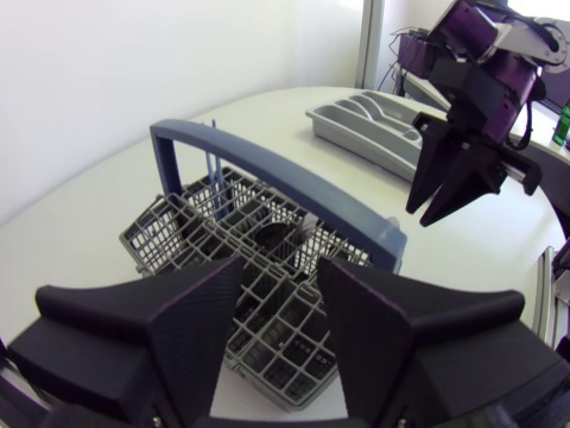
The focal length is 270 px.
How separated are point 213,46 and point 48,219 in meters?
0.60

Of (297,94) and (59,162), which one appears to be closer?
(59,162)

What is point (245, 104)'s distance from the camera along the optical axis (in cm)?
74.4

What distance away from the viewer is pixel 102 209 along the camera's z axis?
0.41 m

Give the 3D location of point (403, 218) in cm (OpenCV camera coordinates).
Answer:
(19.5, 0.9, 41.6)

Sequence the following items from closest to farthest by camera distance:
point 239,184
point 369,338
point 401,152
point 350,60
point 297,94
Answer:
point 369,338 < point 239,184 < point 401,152 < point 297,94 < point 350,60

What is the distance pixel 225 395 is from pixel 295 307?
144mm

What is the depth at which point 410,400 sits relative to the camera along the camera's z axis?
40 mm

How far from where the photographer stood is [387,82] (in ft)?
4.37

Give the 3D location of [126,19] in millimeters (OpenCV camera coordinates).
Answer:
(-354, -424, 403)

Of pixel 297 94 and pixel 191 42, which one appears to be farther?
pixel 297 94

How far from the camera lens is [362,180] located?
0.49m

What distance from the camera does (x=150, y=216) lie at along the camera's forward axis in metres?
0.25

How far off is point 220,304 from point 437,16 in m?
2.23

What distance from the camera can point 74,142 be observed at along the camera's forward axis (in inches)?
18.21

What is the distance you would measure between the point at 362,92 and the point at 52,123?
0.81 meters

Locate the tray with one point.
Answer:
[368,119]

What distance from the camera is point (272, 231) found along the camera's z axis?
0.24 m
